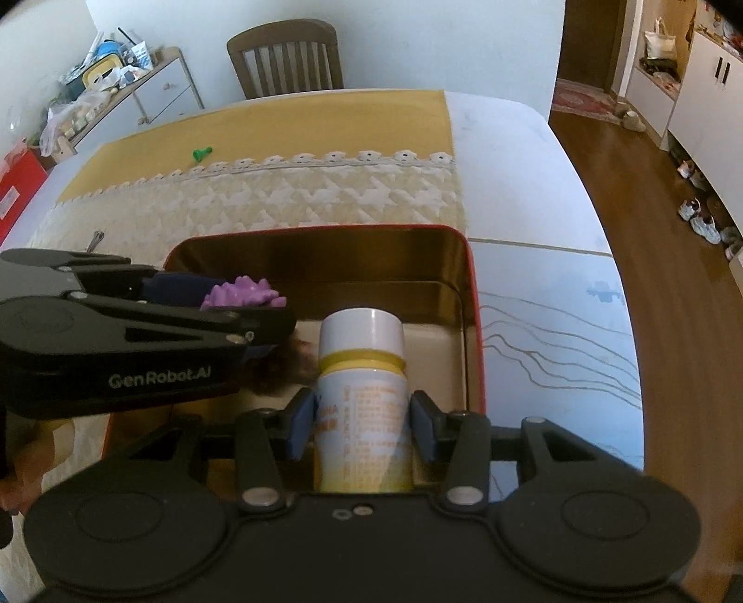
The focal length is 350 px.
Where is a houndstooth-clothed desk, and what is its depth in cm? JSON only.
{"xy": [325, 195], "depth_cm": 29.0}
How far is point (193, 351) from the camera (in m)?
0.092
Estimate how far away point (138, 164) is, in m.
0.399
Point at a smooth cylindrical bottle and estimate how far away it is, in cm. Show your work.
Pixel: (362, 394)
Edges: (317, 400), (409, 400)
Span in pixels = 409 - 317 = 92 px
True span ≈ 3.5 cm
Depth = focal length × true span / span in pixels = 350 × 3.5 / 92 = 13.3 cm
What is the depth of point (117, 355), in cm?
6.9
